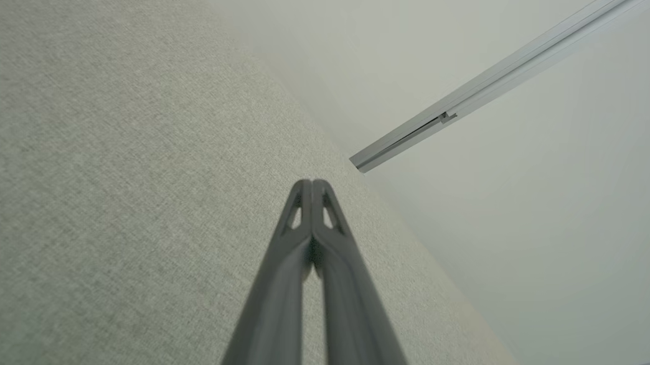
Input: Quick sanity check: point (516, 290) more than 40 cm out from the camera? (Y/N)
Output: Y
Input: Quick sanity check: point (322, 171) more than 80 cm out from the camera? (Y/N)
Output: N
Input: Quick sanity check: point (293, 135) more than 20 cm out from the camera? (Y/N)
Output: Y
Input: Quick sanity check: point (174, 346) more than 6 cm out from the camera? (Y/N)
Output: Y
Input: Quick sanity check: point (146, 63) more than 30 cm out from the camera? (Y/N)
Output: N
Input: Quick sanity check: point (316, 344) more than 50 cm out from the camera? (Y/N)
Output: N
